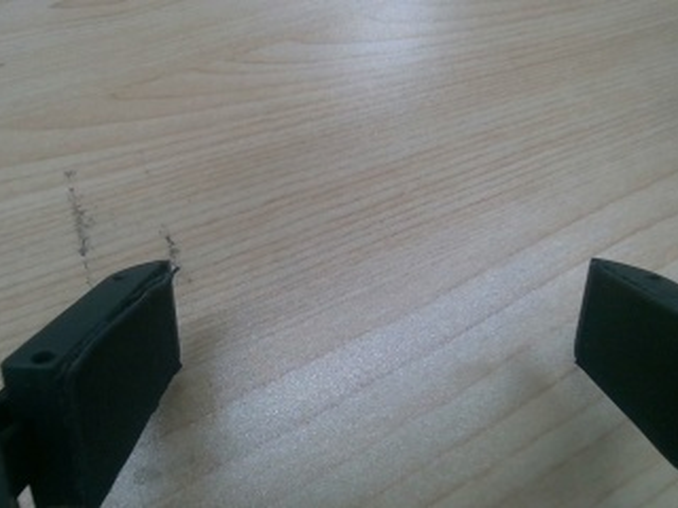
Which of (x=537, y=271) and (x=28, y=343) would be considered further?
(x=537, y=271)

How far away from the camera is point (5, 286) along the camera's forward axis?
110 mm

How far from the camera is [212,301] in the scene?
11.1cm

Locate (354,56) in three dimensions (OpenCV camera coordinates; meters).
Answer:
(0.005, -0.068, 0.156)

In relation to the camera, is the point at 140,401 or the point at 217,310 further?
the point at 217,310

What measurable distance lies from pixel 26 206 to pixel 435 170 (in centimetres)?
11.4

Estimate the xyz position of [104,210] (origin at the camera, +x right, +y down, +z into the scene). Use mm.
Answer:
(-63, -12, 122)

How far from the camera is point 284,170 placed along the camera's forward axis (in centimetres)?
13.1

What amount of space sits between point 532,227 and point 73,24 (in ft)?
0.550

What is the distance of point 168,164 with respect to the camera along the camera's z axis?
130 millimetres

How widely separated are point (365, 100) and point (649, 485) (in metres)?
0.123

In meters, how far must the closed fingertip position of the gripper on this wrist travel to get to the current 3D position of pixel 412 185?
0.034

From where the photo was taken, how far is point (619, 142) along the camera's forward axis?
0.467 feet

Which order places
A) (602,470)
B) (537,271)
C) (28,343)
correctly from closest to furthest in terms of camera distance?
(28,343), (602,470), (537,271)

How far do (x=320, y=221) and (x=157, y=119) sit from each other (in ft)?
0.203

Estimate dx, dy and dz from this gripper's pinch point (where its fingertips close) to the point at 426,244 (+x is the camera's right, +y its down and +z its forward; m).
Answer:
(0.016, -0.009, 0.009)

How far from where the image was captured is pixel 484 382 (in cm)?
10.5

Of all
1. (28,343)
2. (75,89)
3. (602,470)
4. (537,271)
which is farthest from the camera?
(75,89)

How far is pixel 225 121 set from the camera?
0.139 meters

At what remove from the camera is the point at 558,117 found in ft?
0.480

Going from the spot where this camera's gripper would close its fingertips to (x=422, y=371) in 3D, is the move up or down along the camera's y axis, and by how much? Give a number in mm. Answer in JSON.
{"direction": "down", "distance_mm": 20}

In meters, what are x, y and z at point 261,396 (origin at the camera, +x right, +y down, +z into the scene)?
(-0.017, 0.032, 0.101)

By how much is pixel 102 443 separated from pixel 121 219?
2.83 inches

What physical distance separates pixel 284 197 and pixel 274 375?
49 millimetres

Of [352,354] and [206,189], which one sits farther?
[206,189]

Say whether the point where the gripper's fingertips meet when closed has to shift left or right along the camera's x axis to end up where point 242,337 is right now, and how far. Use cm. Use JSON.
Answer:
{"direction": "left", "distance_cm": 3.0}

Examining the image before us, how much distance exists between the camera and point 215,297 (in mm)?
111
